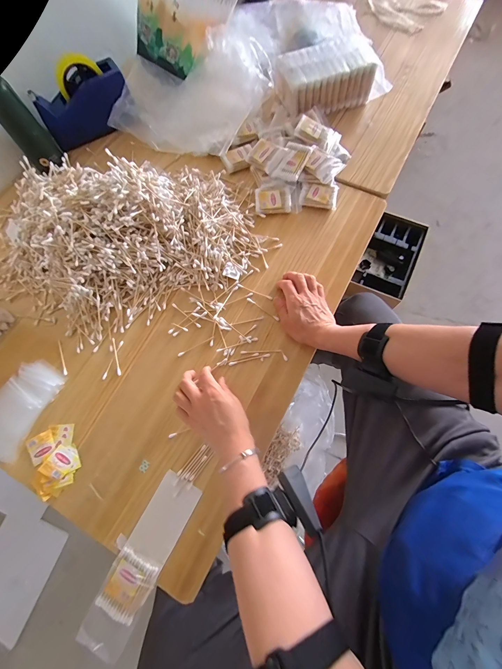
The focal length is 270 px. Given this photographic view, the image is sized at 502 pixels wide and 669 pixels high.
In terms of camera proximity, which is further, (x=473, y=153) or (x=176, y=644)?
(x=473, y=153)

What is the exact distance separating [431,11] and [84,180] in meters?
1.03

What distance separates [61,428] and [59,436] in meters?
0.01

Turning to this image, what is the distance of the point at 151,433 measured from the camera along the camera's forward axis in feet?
1.44

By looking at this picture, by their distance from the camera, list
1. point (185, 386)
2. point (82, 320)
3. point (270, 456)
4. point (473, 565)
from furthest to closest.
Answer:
point (270, 456), point (82, 320), point (185, 386), point (473, 565)

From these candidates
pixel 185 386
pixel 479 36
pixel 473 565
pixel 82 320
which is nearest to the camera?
pixel 473 565

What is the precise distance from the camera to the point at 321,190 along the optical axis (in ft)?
1.81

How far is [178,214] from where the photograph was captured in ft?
1.69

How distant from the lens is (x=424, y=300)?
1.01 metres

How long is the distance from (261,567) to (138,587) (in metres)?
0.26

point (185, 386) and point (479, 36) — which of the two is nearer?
point (185, 386)

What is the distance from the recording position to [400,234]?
1027 mm

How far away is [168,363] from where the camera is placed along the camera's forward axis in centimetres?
47.0

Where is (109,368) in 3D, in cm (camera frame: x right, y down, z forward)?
(-24.8, 6.0, 46.7)

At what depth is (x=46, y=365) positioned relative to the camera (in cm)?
45.5

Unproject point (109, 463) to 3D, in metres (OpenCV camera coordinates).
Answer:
(-0.226, 0.206, 0.424)

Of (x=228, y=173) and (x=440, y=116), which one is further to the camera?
(x=440, y=116)

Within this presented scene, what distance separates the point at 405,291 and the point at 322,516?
859mm

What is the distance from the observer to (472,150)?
125.6 centimetres

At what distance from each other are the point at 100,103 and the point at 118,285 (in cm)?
43.9

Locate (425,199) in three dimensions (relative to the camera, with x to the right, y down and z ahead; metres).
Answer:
(0.826, -0.641, 1.261)

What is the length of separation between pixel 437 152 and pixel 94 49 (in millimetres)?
1436

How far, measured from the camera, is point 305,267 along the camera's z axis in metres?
0.53
